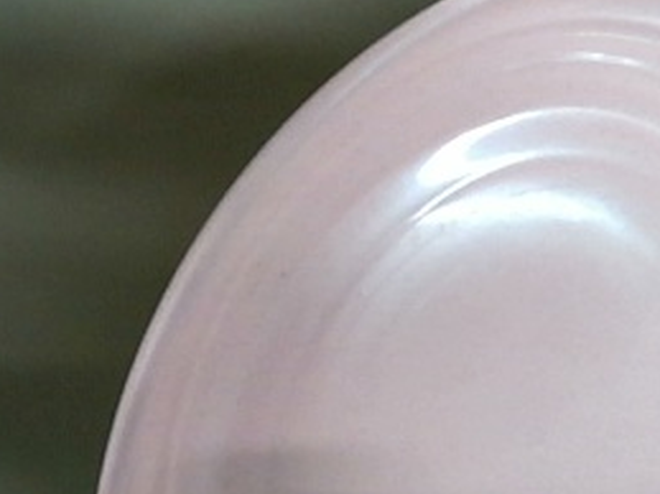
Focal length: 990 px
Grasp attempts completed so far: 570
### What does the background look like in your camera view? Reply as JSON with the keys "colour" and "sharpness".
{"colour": "dark greenish-grey", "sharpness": "blurry"}

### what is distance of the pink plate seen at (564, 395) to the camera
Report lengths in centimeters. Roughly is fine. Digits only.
25

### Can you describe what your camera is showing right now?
A close-up of part of a shiny pale pink plate with curved ridges and bright reflections, against a dark, blurry background.

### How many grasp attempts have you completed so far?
570 grasp attempts

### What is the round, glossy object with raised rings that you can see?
A pale pink plate

